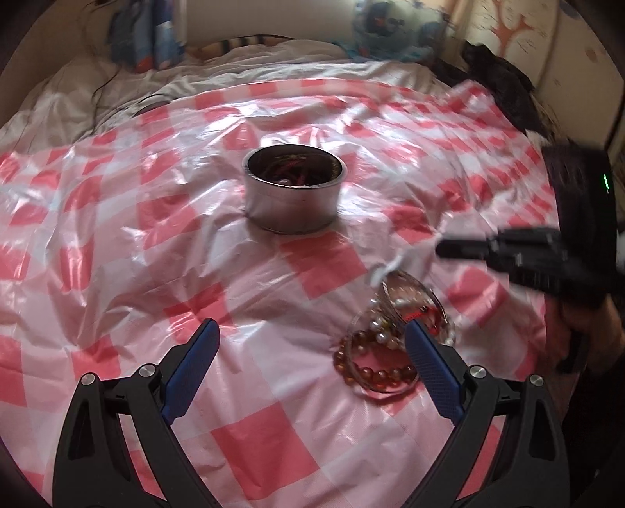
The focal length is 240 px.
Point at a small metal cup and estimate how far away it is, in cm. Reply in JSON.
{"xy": [281, 208], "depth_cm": 20.1}
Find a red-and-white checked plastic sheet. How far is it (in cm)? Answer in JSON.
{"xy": [129, 240], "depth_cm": 16.6}
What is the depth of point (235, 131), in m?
0.283
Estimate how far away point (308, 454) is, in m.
0.109
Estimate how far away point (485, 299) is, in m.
0.182
